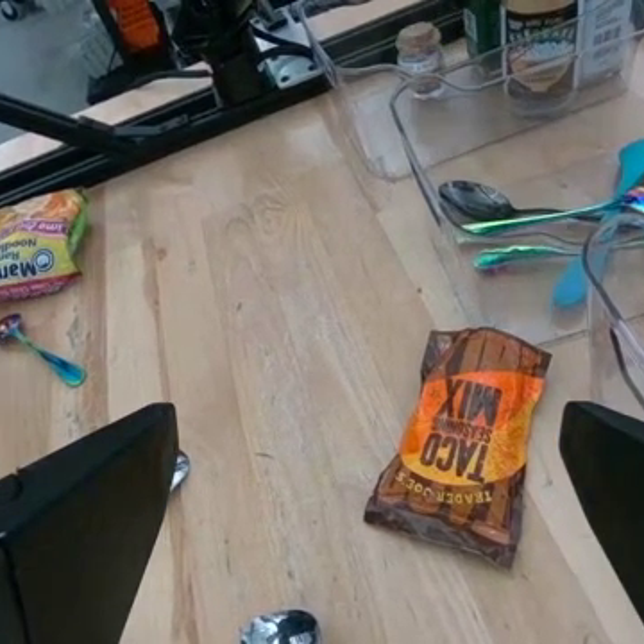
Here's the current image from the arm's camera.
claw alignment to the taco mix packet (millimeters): right by 69, down by 108
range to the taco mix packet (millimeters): 305
